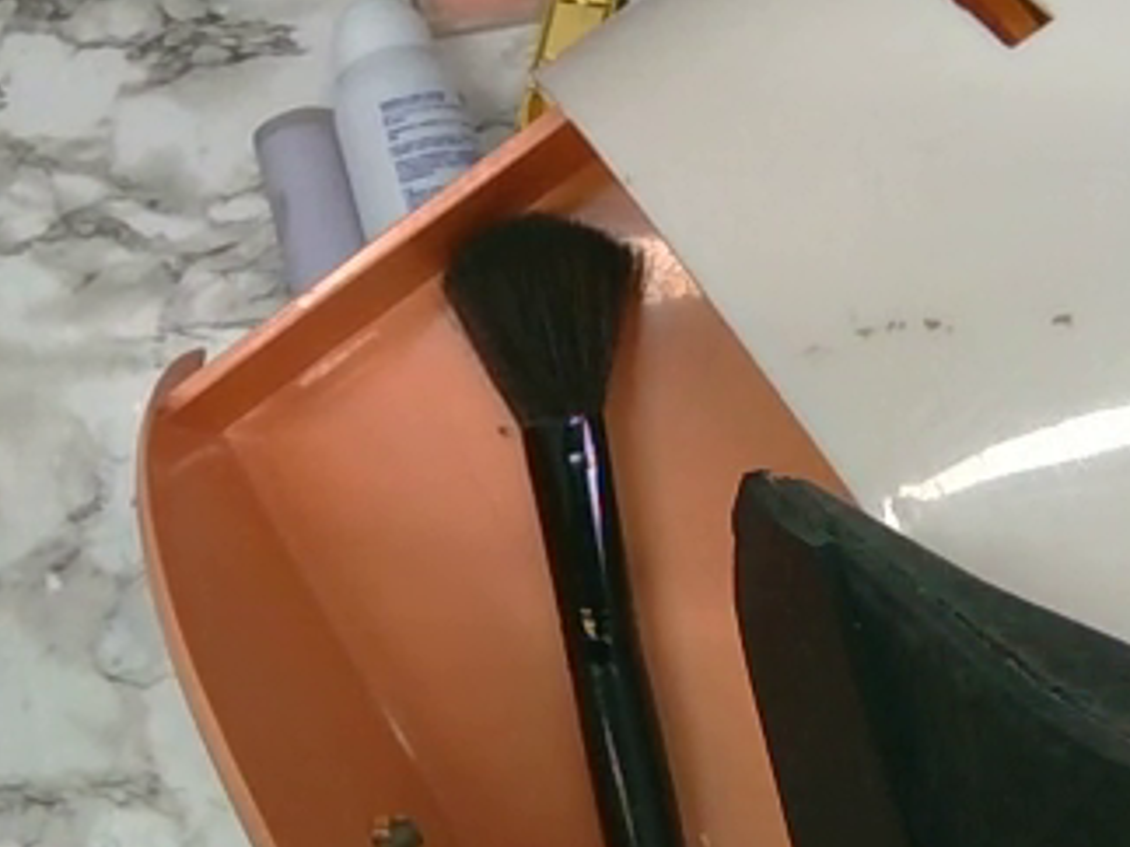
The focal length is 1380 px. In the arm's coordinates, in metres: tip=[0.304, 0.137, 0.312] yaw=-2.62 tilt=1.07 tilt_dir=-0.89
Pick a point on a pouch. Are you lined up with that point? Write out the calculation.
Pouch: pixel (390, 677)
Spot straight below the gripper: (550, 541)
Gap right in the picture ≈ -0.036 m
Gap up in the picture ≈ -0.025 m
Picture right, in the arm's axes = (cos(yaw), sin(yaw)) = (cos(-2.62), sin(-2.62)) = (-0.867, -0.498)
Picture up, in the arm's axes = (-sin(yaw), cos(yaw)) = (0.498, -0.867)
Move = gap right × picture right + gap up × picture up = -0.036 × (-0.867, -0.498) + (-0.025) × (0.498, -0.867) = (0.019, 0.040) m
Goal = tip + move = (0.304, 0.137) + (0.019, 0.040) = (0.323, 0.177) m
Distance to move = √(0.019² + 0.040²) = 0.044 m
Lined up (within 0.02 m)? 0.044 ≥ 0.02, so no
